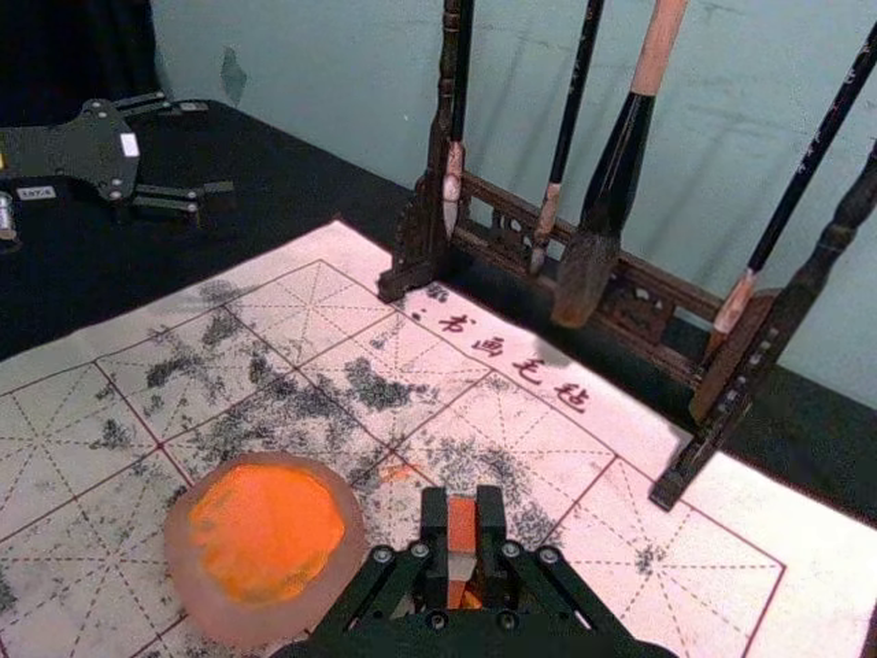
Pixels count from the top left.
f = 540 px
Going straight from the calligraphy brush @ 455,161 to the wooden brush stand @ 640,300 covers 154mm.
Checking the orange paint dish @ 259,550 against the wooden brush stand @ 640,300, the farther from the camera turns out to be the wooden brush stand.
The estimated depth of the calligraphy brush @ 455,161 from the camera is 370mm.
